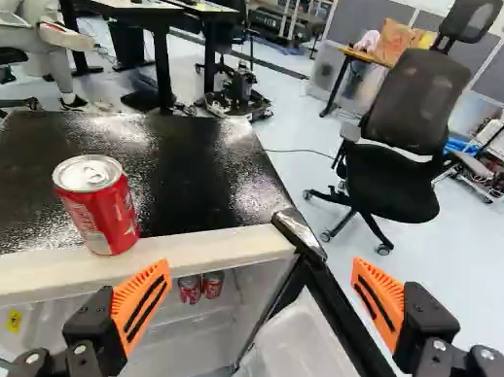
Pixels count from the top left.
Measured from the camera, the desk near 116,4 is 1.283 m away.
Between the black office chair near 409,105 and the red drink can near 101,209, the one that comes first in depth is the red drink can.
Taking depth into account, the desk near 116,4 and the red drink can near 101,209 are 1.733 m apart.
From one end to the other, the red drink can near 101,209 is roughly 0.111 m.
